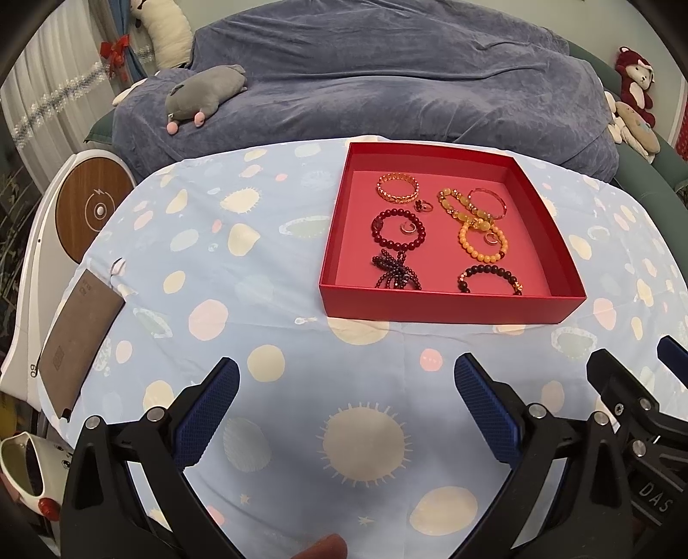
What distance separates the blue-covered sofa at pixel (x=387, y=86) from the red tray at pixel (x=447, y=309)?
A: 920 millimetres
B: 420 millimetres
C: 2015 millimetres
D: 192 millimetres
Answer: A
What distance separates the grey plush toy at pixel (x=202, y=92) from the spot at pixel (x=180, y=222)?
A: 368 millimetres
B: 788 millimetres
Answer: B
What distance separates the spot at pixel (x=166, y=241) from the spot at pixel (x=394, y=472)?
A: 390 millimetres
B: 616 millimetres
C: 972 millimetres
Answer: A
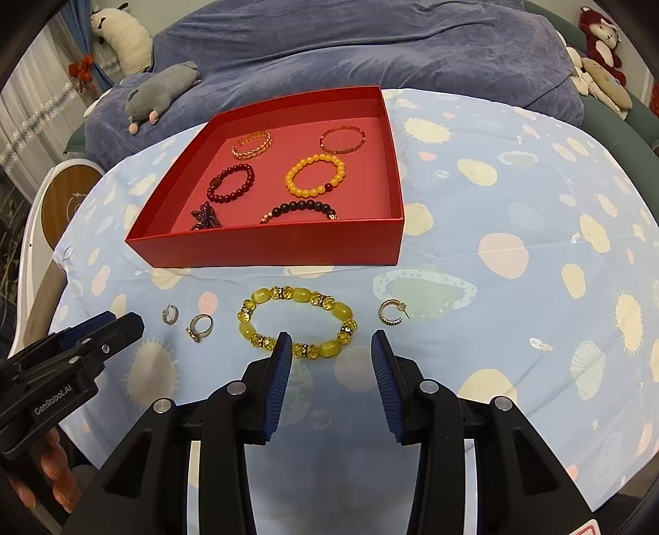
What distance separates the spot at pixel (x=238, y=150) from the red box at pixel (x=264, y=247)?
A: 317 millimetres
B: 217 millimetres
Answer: B
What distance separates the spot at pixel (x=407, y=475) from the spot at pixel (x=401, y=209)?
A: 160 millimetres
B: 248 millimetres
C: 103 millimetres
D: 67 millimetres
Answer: A
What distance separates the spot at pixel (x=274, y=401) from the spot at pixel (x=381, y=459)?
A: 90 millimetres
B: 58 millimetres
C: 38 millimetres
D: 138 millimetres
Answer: A
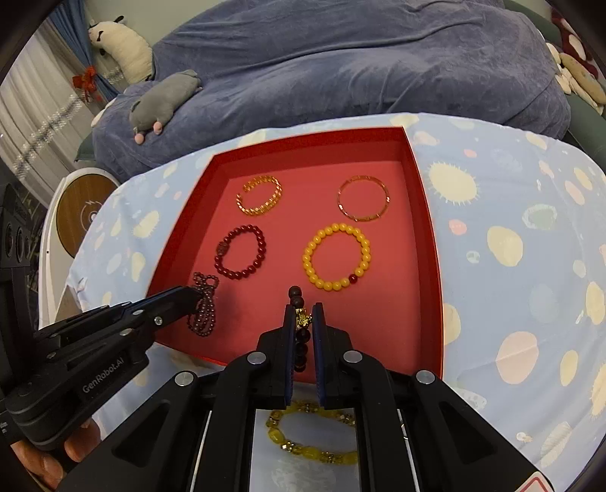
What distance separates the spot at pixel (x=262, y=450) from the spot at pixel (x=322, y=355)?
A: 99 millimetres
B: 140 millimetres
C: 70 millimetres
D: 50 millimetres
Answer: B
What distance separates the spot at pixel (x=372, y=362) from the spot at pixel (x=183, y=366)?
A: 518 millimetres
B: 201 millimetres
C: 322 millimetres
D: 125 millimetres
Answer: B
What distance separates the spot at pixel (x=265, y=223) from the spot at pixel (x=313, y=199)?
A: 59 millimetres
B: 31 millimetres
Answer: A
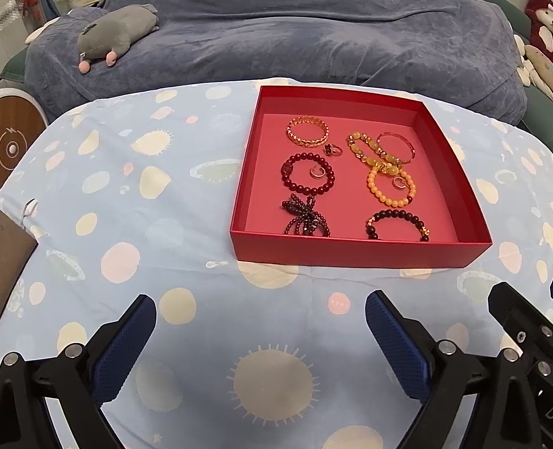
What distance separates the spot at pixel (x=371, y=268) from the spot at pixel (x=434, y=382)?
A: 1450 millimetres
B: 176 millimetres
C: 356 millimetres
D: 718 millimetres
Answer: B
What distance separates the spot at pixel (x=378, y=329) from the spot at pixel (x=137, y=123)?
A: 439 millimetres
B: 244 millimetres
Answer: A
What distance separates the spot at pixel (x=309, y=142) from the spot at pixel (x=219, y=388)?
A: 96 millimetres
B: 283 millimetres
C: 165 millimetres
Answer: B
